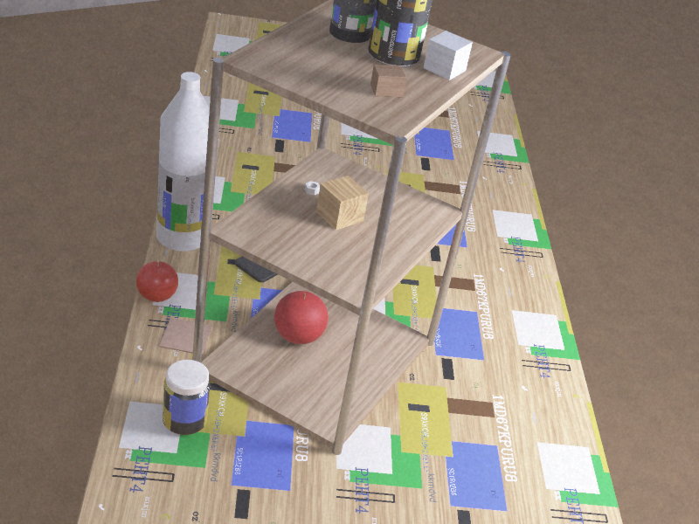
distance from camera to the jar at (186, 397) (m)? Digits only.
1.36

Let me check the distance from the jar at (186, 397) to the tile at (183, 335). Report lengths in m. Digits only.
0.22

Not the pixel distance, the real one: how far is the block at (388, 80) from the cube at (342, 202) (m)? Digits only.
0.24

What distance is the cube at (342, 202) from the camera at (m)? Digits only.
1.37

Depth-wise, which is further back, point (71, 429) or the block at (388, 80)?
point (71, 429)

i need the depth for point (195, 162)
Report lengths in m. Digits only.
1.63

What is the depth value of point (148, 266) (m)? Digits only.
1.60

